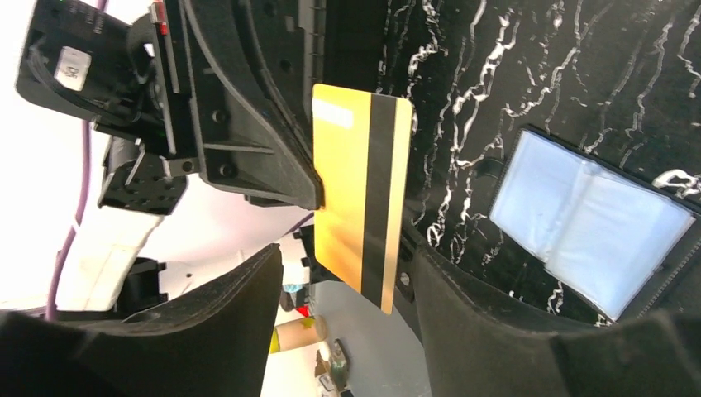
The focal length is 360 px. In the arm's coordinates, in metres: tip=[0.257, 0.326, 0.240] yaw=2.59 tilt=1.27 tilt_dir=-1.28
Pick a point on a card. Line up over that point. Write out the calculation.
Card: pixel (360, 190)
Where the gripper would land: (353, 247)
Offset right in the picture ≈ 0.007 m
Offset up in the picture ≈ 0.025 m
Picture right, in the arm's axes = (cos(yaw), sin(yaw)) = (cos(2.59), sin(2.59)) = (-0.852, 0.524)
Picture up, in the arm's axes = (-sin(yaw), cos(yaw)) = (-0.524, -0.852)
Move = offset right × picture right + offset up × picture up = 0.007 × (-0.852, 0.524) + 0.025 × (-0.524, -0.852) = (-0.019, -0.018) m
Target = tip + move = (0.257, 0.326) + (-0.019, -0.018) = (0.238, 0.308) m
Distance to move = √((-0.019)² + (-0.018)²) = 0.026 m
Lined up to begin with (within 0.02 m)? 0.026 ≥ 0.02, so no
